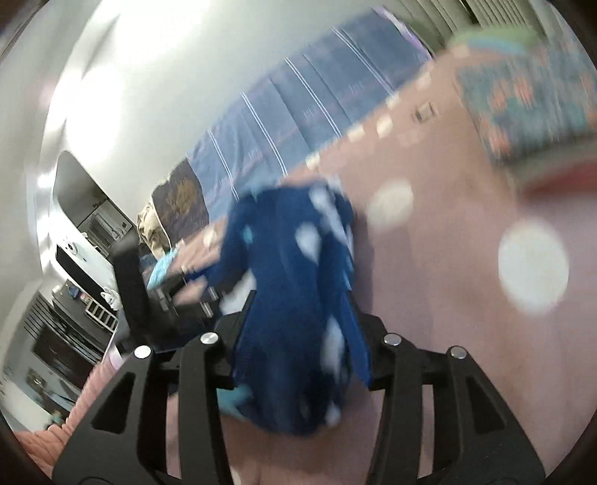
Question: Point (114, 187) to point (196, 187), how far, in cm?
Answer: Somewhere around 112.2 cm.

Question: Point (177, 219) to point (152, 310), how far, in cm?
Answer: Somewhere around 140.0 cm.

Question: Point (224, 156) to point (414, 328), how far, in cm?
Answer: Somewhere around 126.6 cm.

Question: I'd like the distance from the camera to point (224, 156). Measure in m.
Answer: 1.186 m or so.

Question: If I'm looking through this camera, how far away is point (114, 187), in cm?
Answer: 157.9 cm from the camera.

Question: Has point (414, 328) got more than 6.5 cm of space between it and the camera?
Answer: Yes

